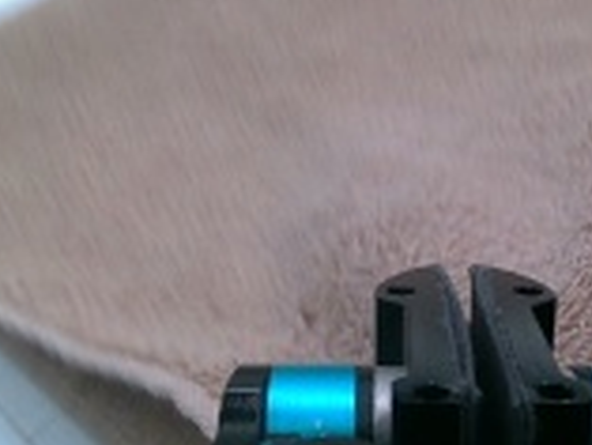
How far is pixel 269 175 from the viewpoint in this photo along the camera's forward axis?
9.58 inches

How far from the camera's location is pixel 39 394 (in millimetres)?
228

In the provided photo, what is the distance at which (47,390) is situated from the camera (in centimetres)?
22.8

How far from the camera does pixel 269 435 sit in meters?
0.082

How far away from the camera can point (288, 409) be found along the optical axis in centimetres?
8.3

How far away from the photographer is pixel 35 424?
0.726ft
